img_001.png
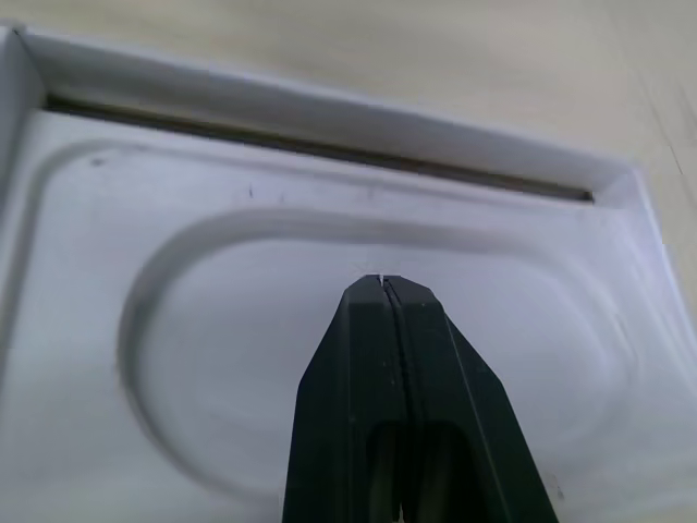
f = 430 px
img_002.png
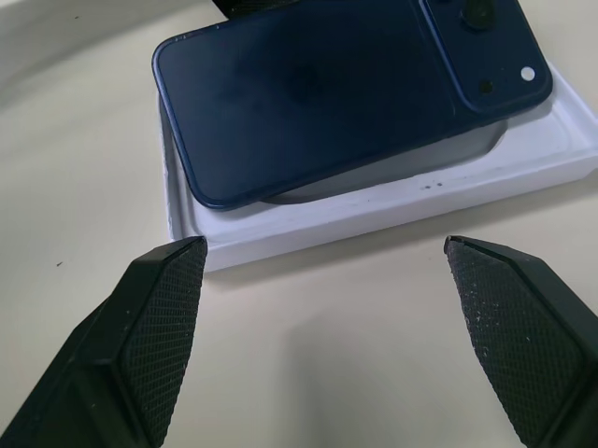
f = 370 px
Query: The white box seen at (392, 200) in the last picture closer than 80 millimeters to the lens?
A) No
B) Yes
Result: A
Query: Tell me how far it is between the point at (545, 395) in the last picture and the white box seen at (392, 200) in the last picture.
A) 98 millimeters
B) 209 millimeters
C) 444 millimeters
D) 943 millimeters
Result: A
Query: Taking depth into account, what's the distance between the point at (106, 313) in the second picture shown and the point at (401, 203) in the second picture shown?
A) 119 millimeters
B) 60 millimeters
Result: A
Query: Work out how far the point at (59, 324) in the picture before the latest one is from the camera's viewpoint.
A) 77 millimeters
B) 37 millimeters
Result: A
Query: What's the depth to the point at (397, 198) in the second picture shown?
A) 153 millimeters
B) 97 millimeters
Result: A
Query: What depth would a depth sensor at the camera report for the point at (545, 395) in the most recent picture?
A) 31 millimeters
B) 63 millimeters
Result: B
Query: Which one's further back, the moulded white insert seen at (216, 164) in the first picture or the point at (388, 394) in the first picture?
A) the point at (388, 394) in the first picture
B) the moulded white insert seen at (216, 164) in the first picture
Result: B
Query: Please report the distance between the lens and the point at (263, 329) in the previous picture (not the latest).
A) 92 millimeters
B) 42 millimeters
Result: A
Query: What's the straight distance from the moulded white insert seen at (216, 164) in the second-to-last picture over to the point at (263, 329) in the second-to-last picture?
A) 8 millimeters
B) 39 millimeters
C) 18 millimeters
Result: B
